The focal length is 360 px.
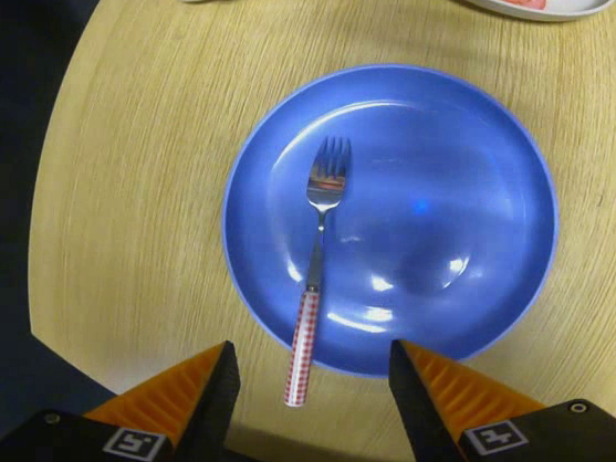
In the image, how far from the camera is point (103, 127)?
29.3 cm

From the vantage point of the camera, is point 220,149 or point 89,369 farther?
point 89,369

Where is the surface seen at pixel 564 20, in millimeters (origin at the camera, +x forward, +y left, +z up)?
(165, -185, 167)

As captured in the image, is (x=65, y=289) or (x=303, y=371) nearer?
(x=303, y=371)

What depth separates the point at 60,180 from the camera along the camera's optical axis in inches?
12.47

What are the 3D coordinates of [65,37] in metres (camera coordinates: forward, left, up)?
(0.527, 0.516, 0.454)

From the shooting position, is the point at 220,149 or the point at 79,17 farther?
the point at 79,17

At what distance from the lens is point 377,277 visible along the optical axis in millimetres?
232

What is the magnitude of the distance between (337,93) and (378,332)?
7.08 inches

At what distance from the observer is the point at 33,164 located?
0.567 meters

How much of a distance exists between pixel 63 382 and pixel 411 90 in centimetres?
93.0

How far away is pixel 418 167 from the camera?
0.713 ft

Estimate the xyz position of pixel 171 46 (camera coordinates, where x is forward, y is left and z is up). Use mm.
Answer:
(267, 122, 185)

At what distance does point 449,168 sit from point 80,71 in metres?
0.378

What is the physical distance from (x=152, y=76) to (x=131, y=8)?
0.119 metres

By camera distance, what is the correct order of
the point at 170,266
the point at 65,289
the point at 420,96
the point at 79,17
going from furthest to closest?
the point at 79,17
the point at 65,289
the point at 170,266
the point at 420,96

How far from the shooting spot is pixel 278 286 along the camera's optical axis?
0.244 metres

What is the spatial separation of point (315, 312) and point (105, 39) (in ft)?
1.206

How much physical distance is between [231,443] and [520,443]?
32.1cm

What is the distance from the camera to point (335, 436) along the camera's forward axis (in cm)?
25.9

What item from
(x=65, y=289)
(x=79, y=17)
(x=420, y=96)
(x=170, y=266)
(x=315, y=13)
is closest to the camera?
(x=420, y=96)

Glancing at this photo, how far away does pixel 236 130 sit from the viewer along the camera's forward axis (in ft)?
0.841

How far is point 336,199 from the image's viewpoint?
228mm
